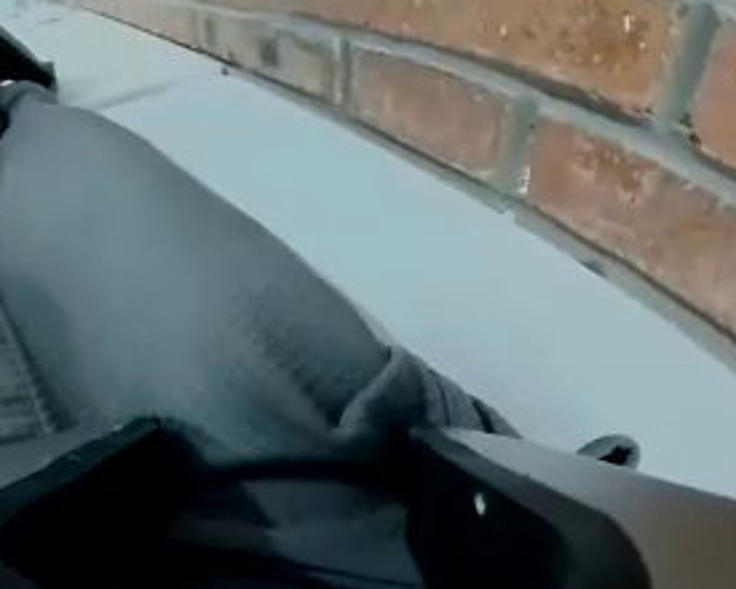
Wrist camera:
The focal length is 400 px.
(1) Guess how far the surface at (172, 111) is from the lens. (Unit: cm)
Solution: 26.7cm.
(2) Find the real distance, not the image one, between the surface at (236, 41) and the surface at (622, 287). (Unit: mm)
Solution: 342mm.
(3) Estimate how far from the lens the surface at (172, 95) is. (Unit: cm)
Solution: 28.8cm.
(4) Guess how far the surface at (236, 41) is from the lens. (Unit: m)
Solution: 0.303m.
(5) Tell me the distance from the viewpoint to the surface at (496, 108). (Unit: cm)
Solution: 18.0cm.
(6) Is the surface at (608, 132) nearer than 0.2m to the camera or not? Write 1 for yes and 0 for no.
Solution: 1
